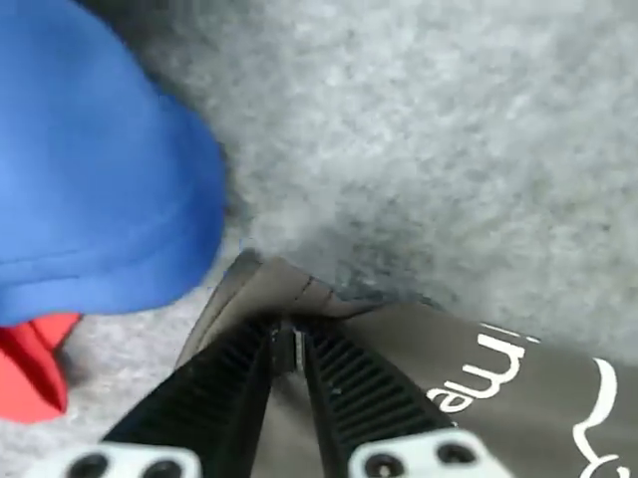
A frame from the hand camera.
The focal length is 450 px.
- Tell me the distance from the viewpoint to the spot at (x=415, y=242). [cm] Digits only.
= 10.9
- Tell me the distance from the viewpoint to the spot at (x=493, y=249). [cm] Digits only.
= 10.9
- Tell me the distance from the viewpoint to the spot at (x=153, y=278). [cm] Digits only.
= 8.4
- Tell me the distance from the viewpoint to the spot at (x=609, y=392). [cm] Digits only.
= 13.0
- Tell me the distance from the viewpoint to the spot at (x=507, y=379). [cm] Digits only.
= 12.7
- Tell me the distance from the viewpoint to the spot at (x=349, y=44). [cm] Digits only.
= 9.0
